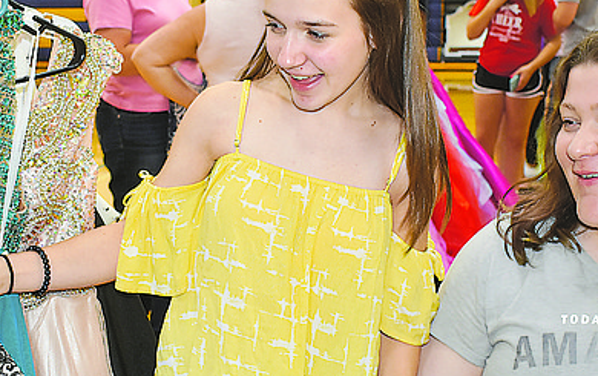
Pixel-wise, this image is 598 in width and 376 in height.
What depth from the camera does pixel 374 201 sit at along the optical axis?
5.16 feet

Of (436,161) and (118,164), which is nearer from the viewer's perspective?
(436,161)

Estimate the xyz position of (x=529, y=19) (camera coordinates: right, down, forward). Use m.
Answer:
(1.39, -1.02, 6.06)

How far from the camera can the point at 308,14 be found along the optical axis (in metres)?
1.46

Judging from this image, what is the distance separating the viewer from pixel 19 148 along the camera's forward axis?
1621mm

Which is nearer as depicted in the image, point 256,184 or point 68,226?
point 256,184

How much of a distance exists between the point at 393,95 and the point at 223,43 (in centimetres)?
165

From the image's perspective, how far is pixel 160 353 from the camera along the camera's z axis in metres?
1.60

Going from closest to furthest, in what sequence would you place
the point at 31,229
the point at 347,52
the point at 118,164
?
the point at 347,52 → the point at 31,229 → the point at 118,164

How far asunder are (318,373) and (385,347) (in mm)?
144

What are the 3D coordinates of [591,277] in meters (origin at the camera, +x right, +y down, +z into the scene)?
(0.48, 0.15, 1.62)

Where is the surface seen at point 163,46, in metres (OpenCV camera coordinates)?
(-0.46, -0.48, 3.33)

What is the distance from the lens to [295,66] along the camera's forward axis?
1.47 m

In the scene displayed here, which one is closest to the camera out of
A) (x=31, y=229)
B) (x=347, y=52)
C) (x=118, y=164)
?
(x=347, y=52)

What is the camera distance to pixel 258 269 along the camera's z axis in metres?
1.54

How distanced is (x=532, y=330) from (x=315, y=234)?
0.39 metres

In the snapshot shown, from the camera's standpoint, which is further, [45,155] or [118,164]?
[118,164]

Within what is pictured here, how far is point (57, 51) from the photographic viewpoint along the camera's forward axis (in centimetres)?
194

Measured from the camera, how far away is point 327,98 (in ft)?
4.96

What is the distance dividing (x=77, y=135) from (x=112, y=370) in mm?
479

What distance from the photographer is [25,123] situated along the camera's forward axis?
167 cm

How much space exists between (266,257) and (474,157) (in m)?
1.97

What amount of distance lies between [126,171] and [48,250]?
7.88 feet
